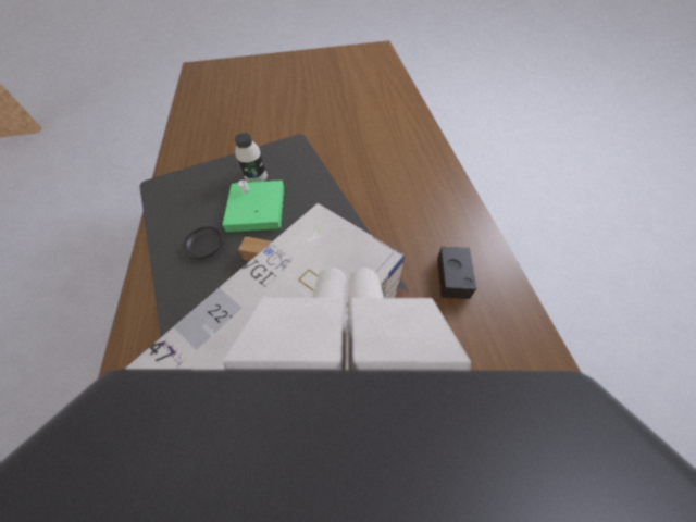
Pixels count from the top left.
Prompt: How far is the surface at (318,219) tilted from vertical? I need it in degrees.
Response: 90 degrees

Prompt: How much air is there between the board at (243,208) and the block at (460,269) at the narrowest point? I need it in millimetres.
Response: 286 millimetres

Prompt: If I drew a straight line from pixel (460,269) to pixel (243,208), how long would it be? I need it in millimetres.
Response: 399 millimetres

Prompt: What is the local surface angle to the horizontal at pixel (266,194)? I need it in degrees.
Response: 0 degrees

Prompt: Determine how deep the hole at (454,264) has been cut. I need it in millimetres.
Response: 4 millimetres

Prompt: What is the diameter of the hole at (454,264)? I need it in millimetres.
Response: 23 millimetres

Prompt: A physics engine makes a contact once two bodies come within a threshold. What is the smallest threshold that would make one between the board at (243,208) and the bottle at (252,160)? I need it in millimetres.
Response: 16 millimetres

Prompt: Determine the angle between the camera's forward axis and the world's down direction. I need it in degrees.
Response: 34 degrees

